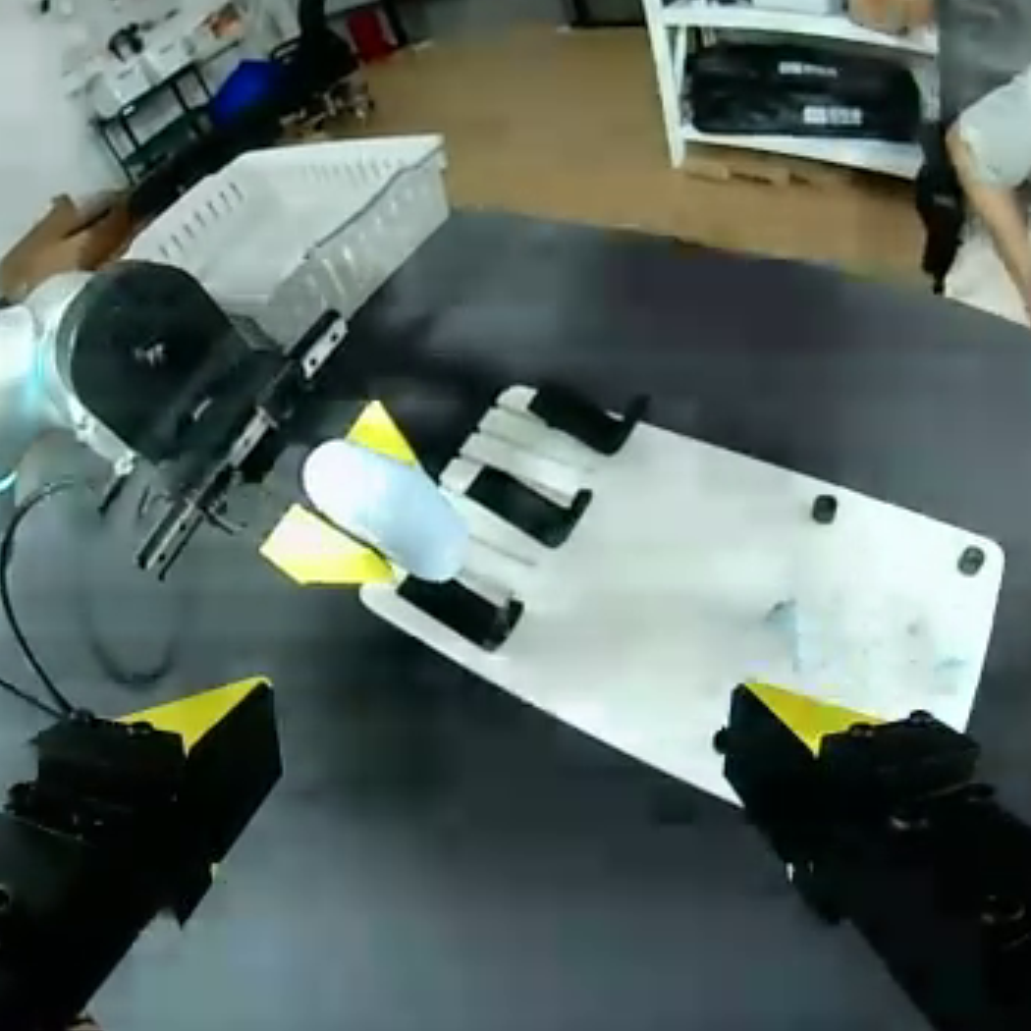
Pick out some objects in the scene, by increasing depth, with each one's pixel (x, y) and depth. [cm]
1. white board: [693, 572], 28.2 cm
2. white plastic basket: [284, 240], 62.2 cm
3. white metal shelf: [699, 13], 136.8 cm
4. white metal shelf: [902, 160], 141.9 cm
5. black case: [737, 89], 157.7 cm
6. white storage box: [116, 83], 260.1 cm
7. white storage box: [163, 60], 281.7 cm

